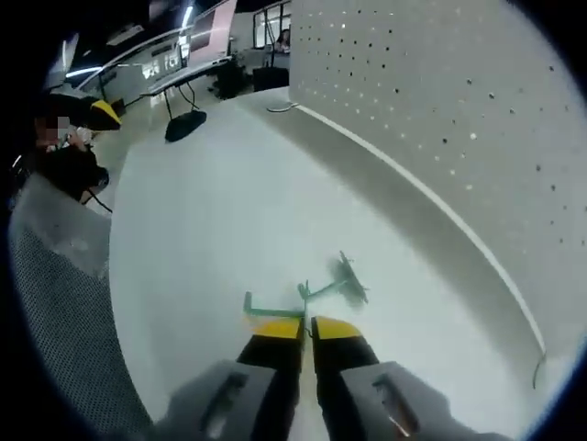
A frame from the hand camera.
1. Between the point at [399, 294] and the point at [351, 187], which is nearer the lens?
(A) the point at [351, 187]
(B) the point at [399, 294]
(B) the point at [399, 294]
2. Which one is deeper in the image, the point at [339, 121] or the white table located at [211, 239]?
(A) the white table located at [211, 239]
(B) the point at [339, 121]
(B) the point at [339, 121]
3. Which one is deeper in the image, the point at [291, 123] or the point at [382, 306]?
(A) the point at [382, 306]
(B) the point at [291, 123]
(B) the point at [291, 123]
4. what is distance between the white table located at [211, 239] and the point at [251, 209]
(A) 0.050 m
(B) 0.027 m
(A) 0.050 m
5. is the point at [218, 307] closer than 0.31 m to the camera
(A) Yes
(B) No
(A) Yes
6. Looking at this photo, what's the depth of the point at [251, 209]?
(A) 0.186 m
(B) 1.490 m
(C) 0.744 m
(D) 0.372 m
(A) 0.186 m
